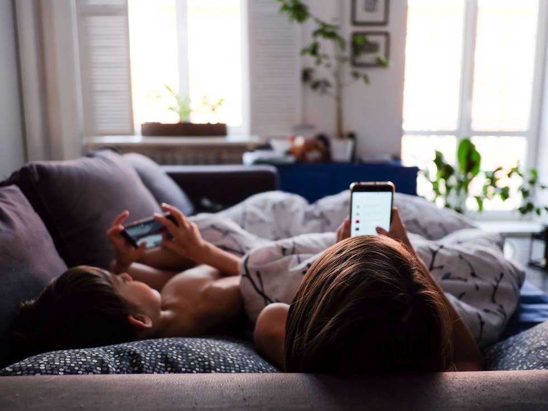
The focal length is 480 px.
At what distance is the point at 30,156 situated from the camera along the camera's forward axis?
2856mm

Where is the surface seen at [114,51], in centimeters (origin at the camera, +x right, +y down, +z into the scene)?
(-109, -106, 330)

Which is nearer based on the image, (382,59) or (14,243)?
(14,243)

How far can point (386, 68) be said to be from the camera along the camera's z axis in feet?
11.6

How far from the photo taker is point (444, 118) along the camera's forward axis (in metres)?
4.00

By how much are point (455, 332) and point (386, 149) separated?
113 inches

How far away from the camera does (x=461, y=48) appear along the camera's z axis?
3923 mm

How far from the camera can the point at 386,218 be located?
1.09m

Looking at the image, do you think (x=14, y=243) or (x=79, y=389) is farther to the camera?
(x=14, y=243)

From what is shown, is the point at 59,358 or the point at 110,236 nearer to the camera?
the point at 59,358

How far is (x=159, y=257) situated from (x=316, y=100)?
2389mm

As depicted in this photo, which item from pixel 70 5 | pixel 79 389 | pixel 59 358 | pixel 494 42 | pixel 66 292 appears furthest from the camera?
pixel 494 42

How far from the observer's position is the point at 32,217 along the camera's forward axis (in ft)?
3.52

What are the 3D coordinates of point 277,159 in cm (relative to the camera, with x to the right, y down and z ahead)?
(2, -28, 298)

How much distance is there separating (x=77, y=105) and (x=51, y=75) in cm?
24

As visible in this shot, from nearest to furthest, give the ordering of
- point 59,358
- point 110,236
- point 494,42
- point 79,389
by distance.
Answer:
point 79,389 < point 59,358 < point 110,236 < point 494,42

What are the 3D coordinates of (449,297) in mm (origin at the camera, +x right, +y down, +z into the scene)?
(386, 202, 1055)

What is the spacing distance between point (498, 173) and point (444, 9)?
143cm

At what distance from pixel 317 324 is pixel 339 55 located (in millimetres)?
3164

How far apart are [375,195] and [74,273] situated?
0.65m

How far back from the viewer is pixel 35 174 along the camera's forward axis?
4.17 ft

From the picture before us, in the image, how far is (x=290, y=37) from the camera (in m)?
3.36

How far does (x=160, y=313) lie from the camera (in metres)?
1.03
